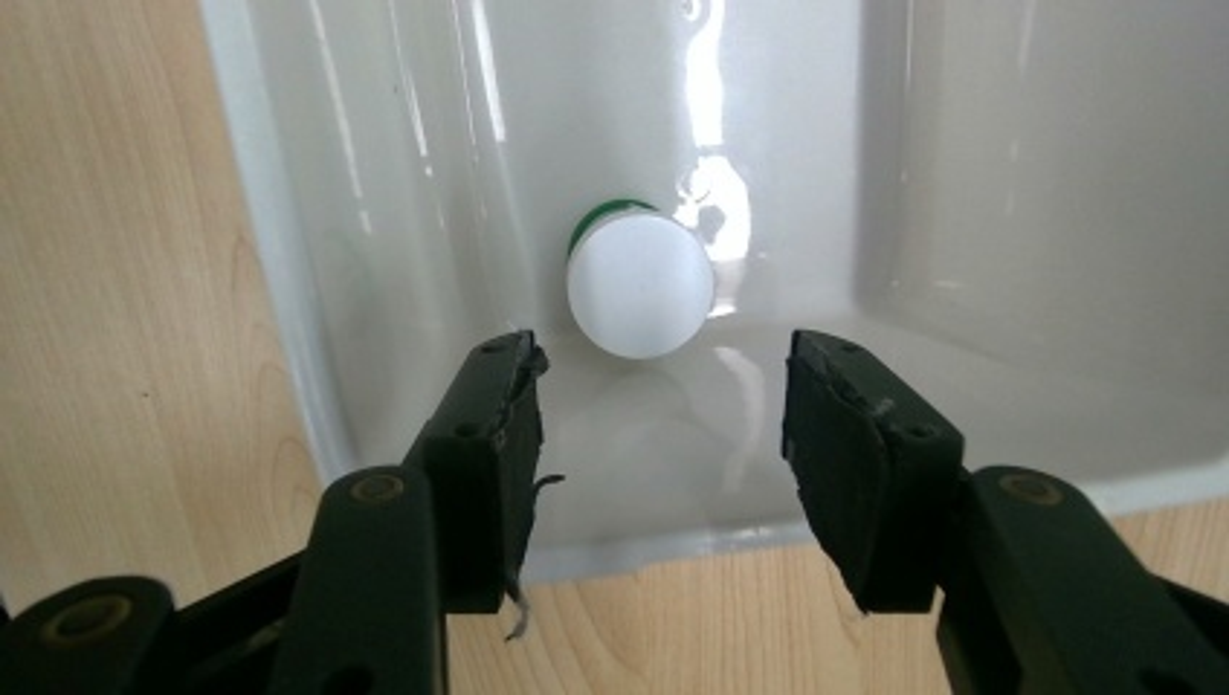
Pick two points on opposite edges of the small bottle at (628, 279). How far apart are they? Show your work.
Actual size: about 3.9 cm
Endpoints: (566, 279), (714, 279)
Size in pixels = 714 - 566 = 148 px
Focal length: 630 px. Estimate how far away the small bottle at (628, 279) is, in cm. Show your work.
Distance = focal length * actual size / size in pixels = 630 * 3.9 / 148 = 16.6 cm
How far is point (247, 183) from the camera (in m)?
0.09
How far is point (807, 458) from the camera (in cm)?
9.4
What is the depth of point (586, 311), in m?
0.17
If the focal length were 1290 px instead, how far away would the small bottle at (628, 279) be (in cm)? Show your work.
Distance = focal length * actual size / size in pixels = 1290 * 3.9 / 148 = 34.0 cm
